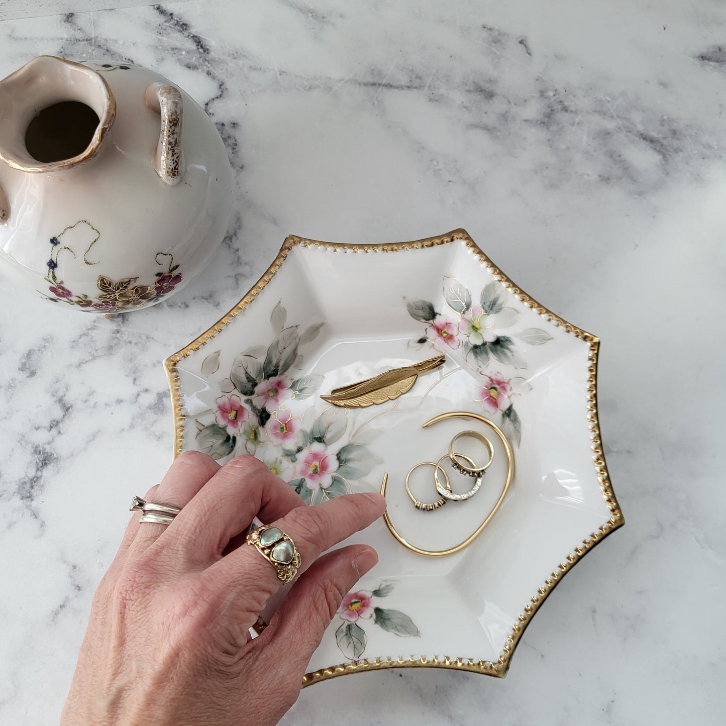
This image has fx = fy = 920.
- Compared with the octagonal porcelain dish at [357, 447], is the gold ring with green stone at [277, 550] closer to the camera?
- yep
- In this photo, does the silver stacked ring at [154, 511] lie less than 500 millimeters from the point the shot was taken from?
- yep
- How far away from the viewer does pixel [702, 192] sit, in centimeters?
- Around 47.0 centimeters.
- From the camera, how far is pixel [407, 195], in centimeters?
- 47.2 centimeters.
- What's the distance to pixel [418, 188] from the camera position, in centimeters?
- Approximately 47.2 centimeters.
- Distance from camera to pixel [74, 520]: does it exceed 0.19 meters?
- yep
